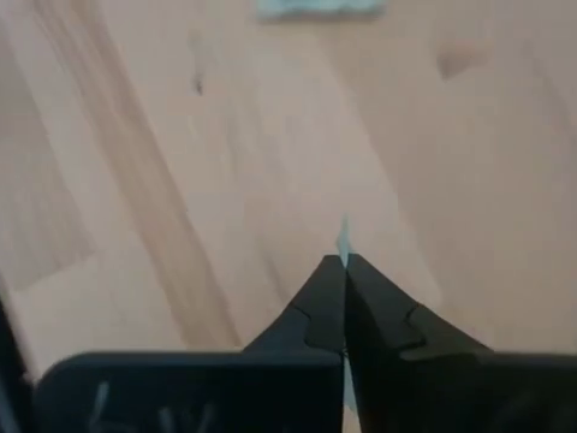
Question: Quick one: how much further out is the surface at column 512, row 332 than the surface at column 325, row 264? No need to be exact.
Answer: Around 78 millimeters.

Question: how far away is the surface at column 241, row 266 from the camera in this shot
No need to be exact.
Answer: Around 191 millimeters.

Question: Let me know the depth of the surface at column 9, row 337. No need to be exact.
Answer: Around 193 millimeters.

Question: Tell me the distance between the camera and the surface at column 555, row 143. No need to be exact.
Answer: Around 191 millimeters.

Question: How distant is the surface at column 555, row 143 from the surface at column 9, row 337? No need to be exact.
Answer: Around 288 millimeters.

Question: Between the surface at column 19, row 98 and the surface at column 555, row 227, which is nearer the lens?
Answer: The surface at column 555, row 227.

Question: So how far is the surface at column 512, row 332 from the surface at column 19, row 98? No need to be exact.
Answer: Around 278 millimeters.

